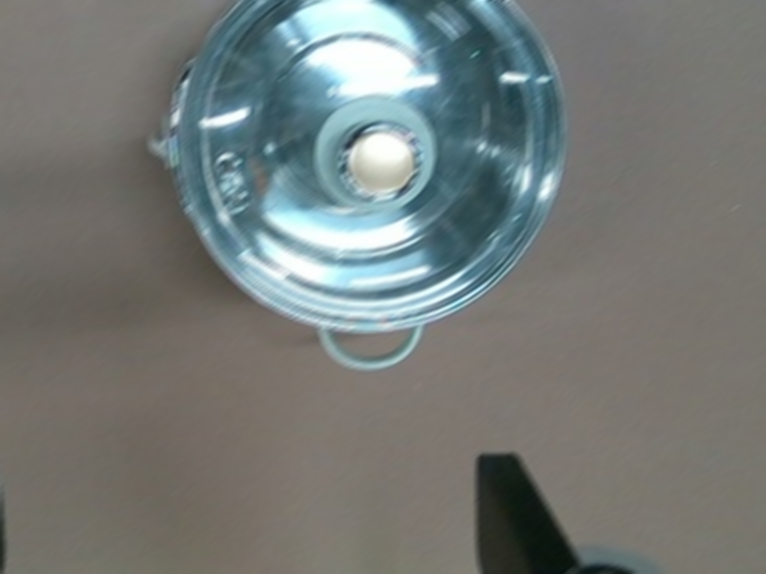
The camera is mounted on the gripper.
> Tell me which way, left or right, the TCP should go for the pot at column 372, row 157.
right
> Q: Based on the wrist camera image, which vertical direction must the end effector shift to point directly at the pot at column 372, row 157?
up
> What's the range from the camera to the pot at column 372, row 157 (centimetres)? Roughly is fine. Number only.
45
